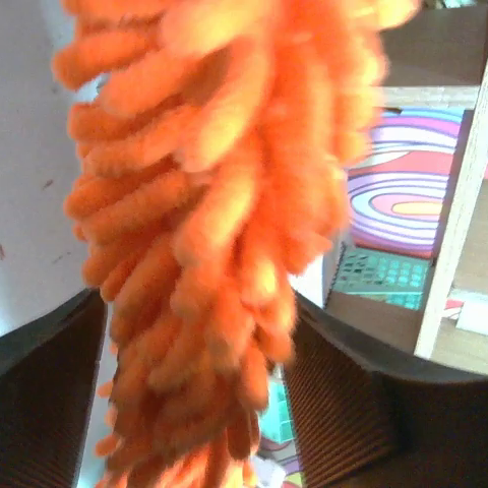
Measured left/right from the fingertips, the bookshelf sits 0.15 metres to the right.
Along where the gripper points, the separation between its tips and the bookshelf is 0.07 metres.
